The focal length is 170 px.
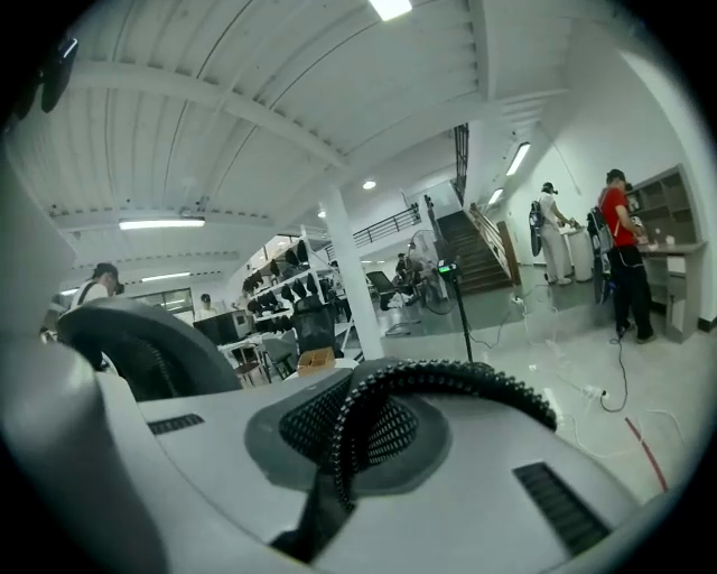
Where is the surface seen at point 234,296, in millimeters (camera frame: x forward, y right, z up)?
(4638, -3816, -367)

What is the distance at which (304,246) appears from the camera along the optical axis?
1.955 m

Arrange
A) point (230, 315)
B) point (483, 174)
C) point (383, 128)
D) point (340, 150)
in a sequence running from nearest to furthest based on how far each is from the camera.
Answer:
1. point (383, 128)
2. point (340, 150)
3. point (230, 315)
4. point (483, 174)

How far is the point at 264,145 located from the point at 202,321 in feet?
8.884

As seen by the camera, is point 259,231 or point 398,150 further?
point 259,231

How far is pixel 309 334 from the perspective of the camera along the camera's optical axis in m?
1.739

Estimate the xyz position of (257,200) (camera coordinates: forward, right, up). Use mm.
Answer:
(2404, -1648, 1411)

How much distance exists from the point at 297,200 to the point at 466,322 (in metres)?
3.006

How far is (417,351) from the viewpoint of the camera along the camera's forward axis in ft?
6.528

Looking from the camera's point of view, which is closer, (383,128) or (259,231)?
(383,128)

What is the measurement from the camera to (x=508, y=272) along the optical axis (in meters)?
2.958

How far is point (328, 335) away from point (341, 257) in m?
1.104

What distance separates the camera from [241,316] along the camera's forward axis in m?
2.493

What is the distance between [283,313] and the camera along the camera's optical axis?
97.12 inches

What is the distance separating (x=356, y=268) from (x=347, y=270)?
0.127 m

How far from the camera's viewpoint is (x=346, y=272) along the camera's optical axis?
2.296m

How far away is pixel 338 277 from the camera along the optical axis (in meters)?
2.457

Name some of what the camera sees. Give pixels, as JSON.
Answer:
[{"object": "garment", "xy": [618, 216]}]
